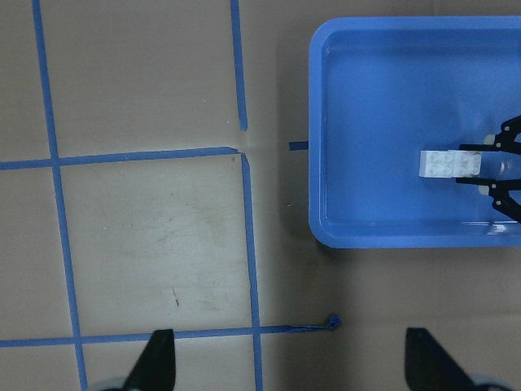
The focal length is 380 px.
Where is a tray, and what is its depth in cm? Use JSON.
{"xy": [402, 85], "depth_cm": 46.0}
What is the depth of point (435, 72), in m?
0.458
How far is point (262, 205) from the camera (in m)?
0.481
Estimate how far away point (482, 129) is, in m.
0.465
